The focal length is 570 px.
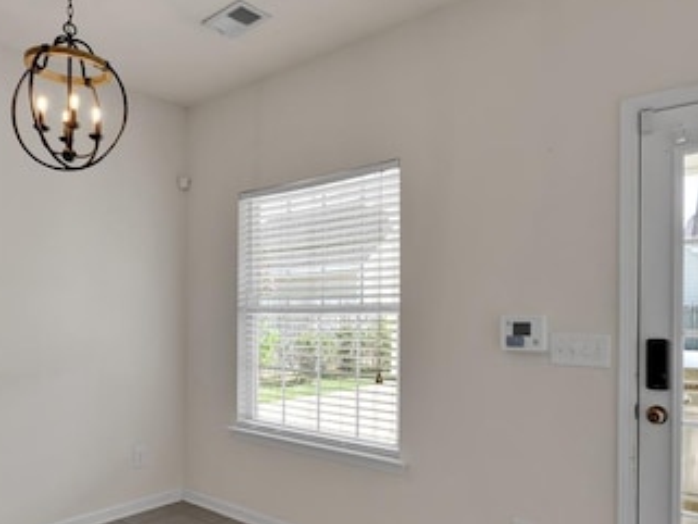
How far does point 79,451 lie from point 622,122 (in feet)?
11.4

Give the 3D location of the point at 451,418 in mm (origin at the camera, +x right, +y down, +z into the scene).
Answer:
(493, 784, 2769)

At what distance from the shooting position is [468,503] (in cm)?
267

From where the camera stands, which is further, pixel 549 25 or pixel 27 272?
pixel 27 272

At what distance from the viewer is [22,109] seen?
325 centimetres

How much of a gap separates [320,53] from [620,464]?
265cm

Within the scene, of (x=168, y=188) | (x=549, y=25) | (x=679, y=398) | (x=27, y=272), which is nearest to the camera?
(x=679, y=398)

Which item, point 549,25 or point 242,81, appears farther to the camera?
point 242,81

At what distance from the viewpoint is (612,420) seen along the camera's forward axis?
232 centimetres

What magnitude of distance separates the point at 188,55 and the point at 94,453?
256cm

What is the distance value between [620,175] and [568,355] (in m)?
0.76

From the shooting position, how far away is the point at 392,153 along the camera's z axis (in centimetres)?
310

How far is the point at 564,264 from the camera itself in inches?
98.3

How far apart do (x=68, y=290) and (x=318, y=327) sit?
159cm

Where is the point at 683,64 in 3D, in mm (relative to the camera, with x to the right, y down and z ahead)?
(1261, -736, 2314)

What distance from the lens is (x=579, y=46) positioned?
2.55m

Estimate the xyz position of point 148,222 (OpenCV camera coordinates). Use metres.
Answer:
(-1.42, -0.26, 3.93)

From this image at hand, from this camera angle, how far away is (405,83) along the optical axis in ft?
10.1

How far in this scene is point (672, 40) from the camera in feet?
7.69

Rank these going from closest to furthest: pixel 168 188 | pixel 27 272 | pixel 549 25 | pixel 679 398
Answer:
pixel 679 398
pixel 549 25
pixel 27 272
pixel 168 188

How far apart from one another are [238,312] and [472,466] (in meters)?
1.87

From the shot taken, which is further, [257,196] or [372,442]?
[257,196]

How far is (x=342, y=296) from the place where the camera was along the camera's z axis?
3.30m
